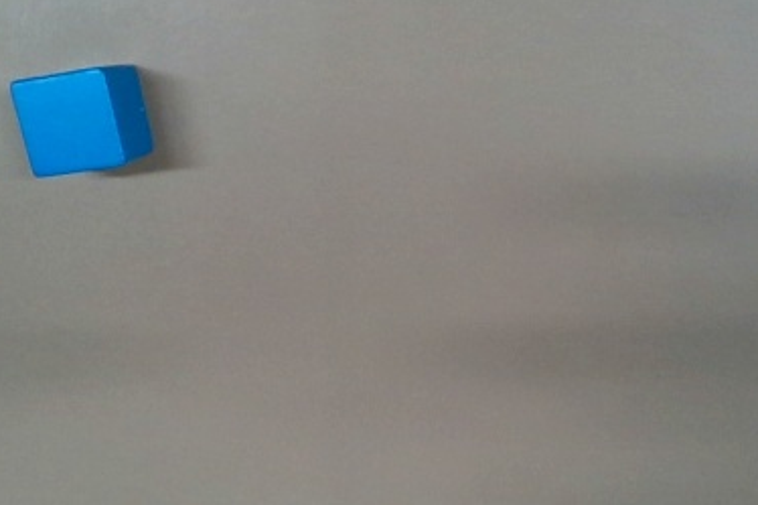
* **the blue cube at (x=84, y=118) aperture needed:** 6.3 cm
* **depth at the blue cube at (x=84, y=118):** 38.6 cm
